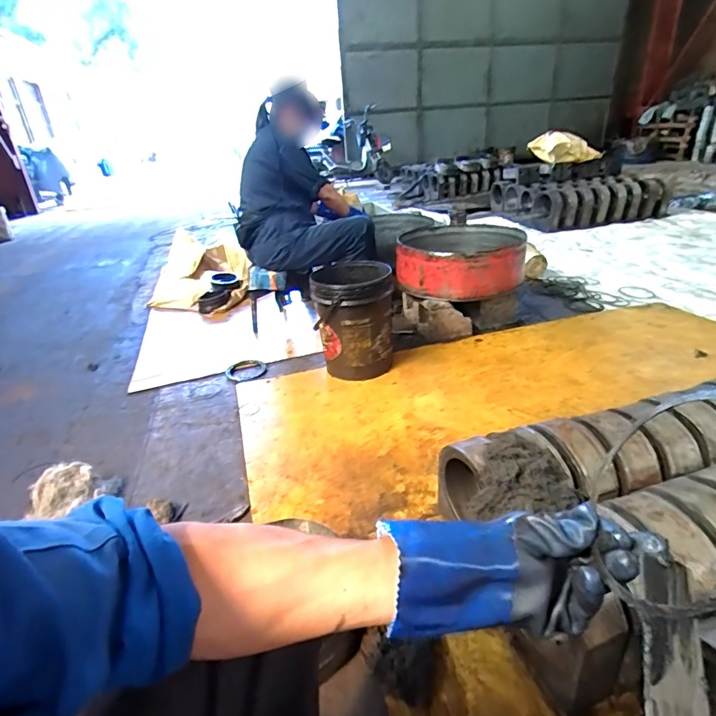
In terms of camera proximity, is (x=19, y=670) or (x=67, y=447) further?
(x=67, y=447)

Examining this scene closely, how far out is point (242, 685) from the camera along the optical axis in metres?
0.398

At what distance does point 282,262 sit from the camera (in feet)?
7.162

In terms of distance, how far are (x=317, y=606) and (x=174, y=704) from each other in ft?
0.481

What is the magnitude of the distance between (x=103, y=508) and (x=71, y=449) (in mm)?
1483

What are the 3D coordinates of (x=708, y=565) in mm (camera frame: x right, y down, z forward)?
(544, 322, 708)

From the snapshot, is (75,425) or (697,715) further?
(75,425)

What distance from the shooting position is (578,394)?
1581 mm

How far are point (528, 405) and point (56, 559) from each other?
147.6cm

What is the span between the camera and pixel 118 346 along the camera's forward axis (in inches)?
93.75

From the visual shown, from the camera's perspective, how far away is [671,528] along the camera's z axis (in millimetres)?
741

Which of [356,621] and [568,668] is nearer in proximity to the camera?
[356,621]

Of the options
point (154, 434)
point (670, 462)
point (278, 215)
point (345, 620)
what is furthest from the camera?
point (278, 215)

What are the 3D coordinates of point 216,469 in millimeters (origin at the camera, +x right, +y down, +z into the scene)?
(-426, 336, 1377)

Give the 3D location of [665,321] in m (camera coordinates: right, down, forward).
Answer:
(1.421, -0.170, 2.109)

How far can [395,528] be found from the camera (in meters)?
0.390

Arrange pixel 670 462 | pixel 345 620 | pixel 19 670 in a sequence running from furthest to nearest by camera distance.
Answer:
pixel 670 462 → pixel 345 620 → pixel 19 670

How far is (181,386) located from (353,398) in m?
0.755

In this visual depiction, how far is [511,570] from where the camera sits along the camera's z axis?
0.370m

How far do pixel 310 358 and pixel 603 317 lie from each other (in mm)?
1411

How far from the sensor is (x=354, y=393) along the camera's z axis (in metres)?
1.707

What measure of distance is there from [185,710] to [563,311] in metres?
2.372

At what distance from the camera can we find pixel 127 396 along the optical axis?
1.844 metres
